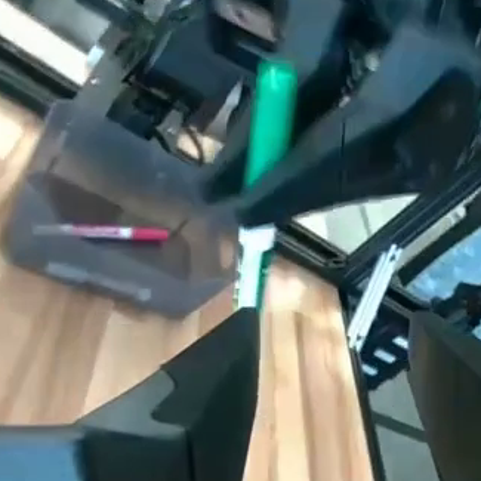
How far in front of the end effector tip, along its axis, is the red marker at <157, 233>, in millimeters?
379 millimeters

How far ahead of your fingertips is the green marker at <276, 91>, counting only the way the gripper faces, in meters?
0.051 meters

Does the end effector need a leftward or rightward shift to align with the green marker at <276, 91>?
Left

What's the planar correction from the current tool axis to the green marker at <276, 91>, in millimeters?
18 millimeters to the left, then 52 millimeters up

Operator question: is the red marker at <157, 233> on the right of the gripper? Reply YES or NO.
NO

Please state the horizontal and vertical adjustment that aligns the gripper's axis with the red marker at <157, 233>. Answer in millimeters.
161 millimeters to the left, then 96 millimeters down

